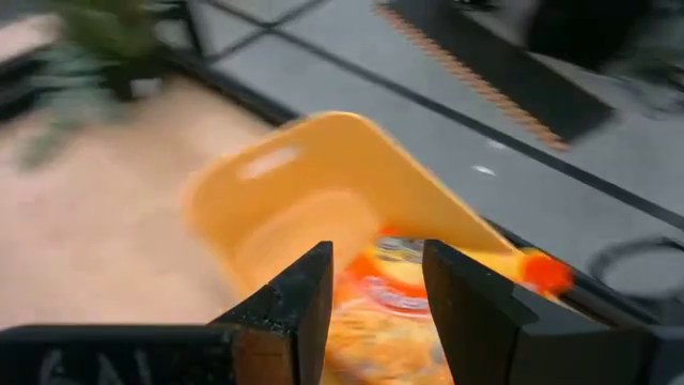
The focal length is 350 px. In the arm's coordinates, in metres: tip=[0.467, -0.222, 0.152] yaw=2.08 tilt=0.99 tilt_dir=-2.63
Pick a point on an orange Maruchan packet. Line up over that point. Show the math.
Orange Maruchan packet: pixel (383, 349)
Where the gripper would land: (363, 331)
Offset right in the image: about 0.009 m
Offset up in the image: about -0.010 m
Image right, in the arm's axes = (cos(yaw), sin(yaw)) = (cos(2.08), sin(2.08)) = (-0.487, 0.873)
Image up, in the arm's axes = (-sin(yaw), cos(yaw)) = (-0.873, -0.487)
Move = offset right * image right + offset up * image up = 0.009 * (-0.487, 0.873) + (-0.010) * (-0.873, -0.487) = (0.004, 0.013) m
Goal = tip + move = (0.467, -0.222) + (0.004, 0.013) = (0.471, -0.209) m
Distance to move = sqrt(0.004^2 + 0.013^2) = 0.014 m
Lined up to begin with (within 0.02 m)? 0.014 < 0.02, so yes
